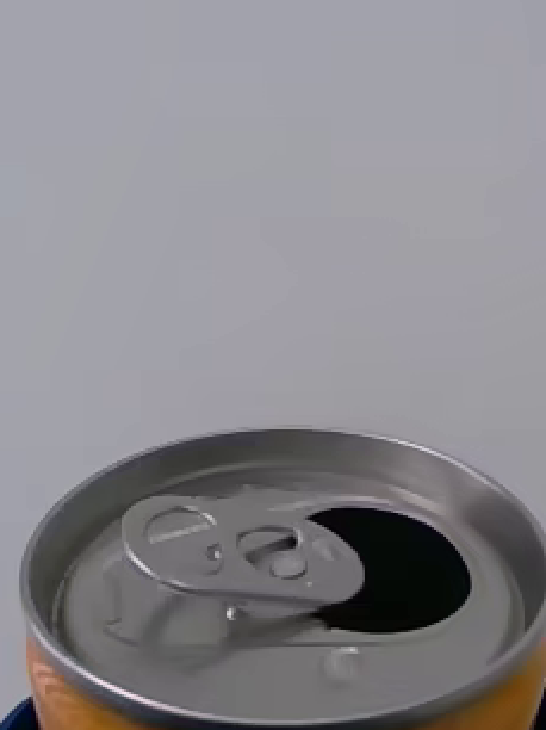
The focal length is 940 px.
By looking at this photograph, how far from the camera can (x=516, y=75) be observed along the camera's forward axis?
0.335 metres

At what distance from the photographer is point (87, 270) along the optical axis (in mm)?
439

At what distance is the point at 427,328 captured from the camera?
36.5cm

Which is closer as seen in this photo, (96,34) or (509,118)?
(509,118)

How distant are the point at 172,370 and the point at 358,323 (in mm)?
95

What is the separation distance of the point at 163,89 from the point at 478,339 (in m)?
0.174

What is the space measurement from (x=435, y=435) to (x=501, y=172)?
4.10 inches

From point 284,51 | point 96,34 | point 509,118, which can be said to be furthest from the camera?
point 96,34

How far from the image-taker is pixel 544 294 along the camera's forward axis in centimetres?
34.0

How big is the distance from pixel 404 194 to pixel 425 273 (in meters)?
0.031

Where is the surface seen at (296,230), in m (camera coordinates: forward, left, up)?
(0.386, -0.010, 0.055)

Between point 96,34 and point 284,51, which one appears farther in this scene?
point 96,34

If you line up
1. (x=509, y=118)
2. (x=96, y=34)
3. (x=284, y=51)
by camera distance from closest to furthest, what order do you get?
(x=509, y=118)
(x=284, y=51)
(x=96, y=34)

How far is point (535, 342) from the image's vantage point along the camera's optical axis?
34.5 cm

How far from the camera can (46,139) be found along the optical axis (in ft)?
1.433

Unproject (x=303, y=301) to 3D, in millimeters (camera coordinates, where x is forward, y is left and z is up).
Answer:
(390, -13, 26)

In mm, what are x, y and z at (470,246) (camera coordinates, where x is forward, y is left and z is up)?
(351, -75, 44)

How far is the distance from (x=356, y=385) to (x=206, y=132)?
0.125 m

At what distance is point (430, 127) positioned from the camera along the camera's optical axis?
353 mm

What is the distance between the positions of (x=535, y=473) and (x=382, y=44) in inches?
6.85

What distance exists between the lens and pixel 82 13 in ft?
1.374

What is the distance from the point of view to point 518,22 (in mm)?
333

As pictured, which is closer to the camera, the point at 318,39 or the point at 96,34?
the point at 318,39
